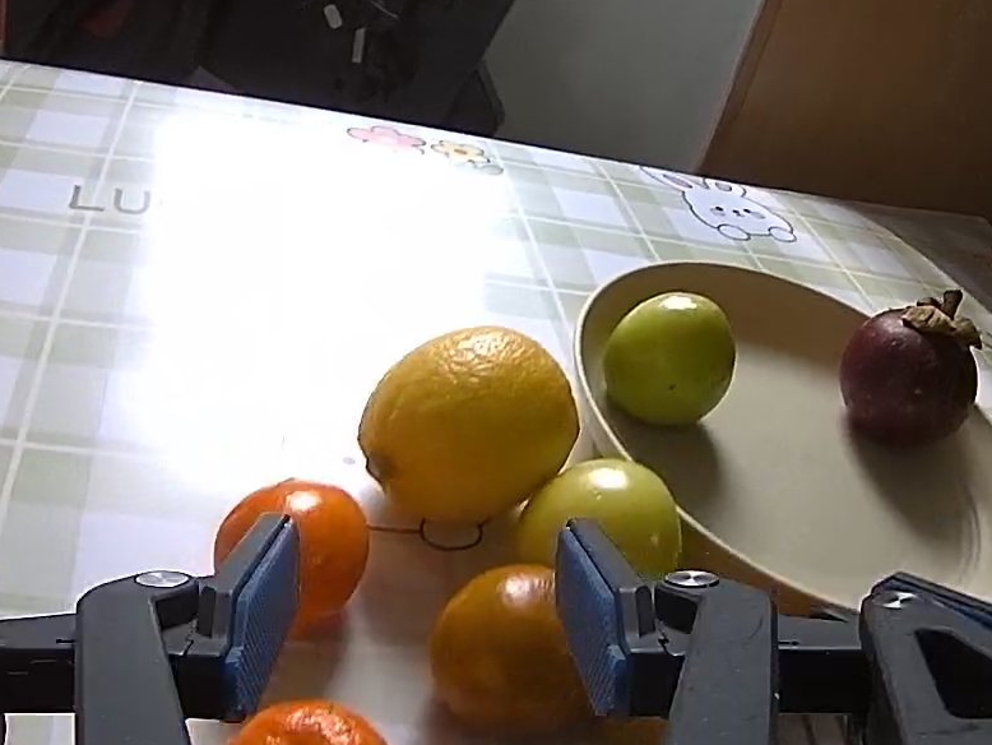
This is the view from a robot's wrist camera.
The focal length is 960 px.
Going to the lemon @ x=468, y=420 after the apple @ x=624, y=495, would the gripper head right or left?
=> Left.
From the camera's angle, does the apple @ x=624, y=495 head right if it's pushed away from the lemon @ x=468, y=420?
=> Yes.
